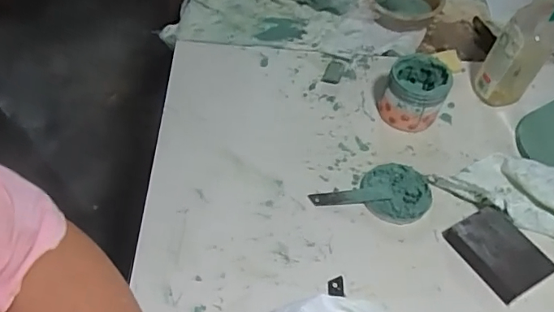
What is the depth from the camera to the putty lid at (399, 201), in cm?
61.9
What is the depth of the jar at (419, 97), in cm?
68.0
